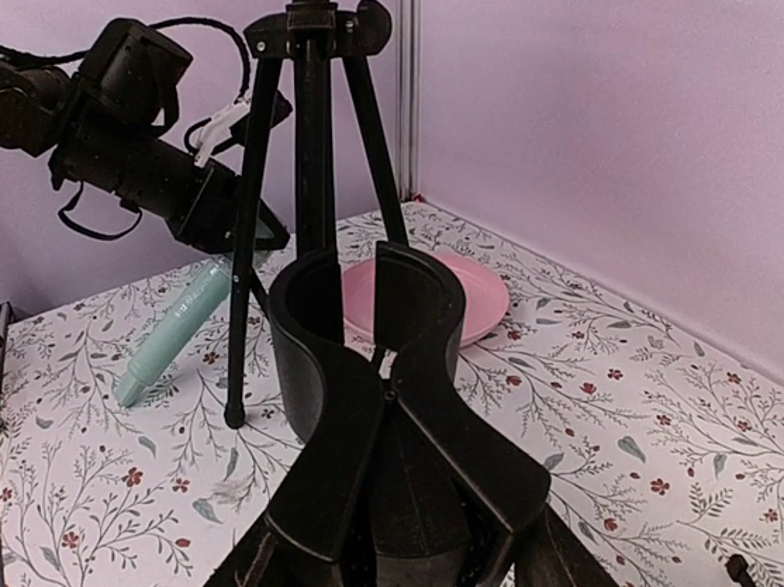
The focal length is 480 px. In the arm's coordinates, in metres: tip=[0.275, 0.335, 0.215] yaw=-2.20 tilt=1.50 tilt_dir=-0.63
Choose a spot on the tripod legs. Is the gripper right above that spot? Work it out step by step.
Tripod legs: pixel (247, 231)
Spot straight below the gripper: (406, 529)
Gap right in the image ~ -0.093 m
Gap up in the image ~ 0.208 m
Image right, in the arm's axes = (cos(yaw), sin(yaw)) = (cos(-2.20), sin(-2.20)) = (-0.589, -0.808)
Image up, in the arm's axes = (-sin(yaw), cos(yaw)) = (0.808, -0.589)
Move = gap right * image right + gap up * image up = -0.093 * (-0.589, -0.808) + 0.208 * (0.808, -0.589) = (0.223, -0.047) m
Goal = tip + move = (0.275, 0.335) + (0.223, -0.047) = (0.498, 0.288) m
Length of the move = sqrt(0.223**2 + (-0.047)**2) = 0.228 m
Lined up (within 0.02 m)? 0.228 >= 0.02, so no
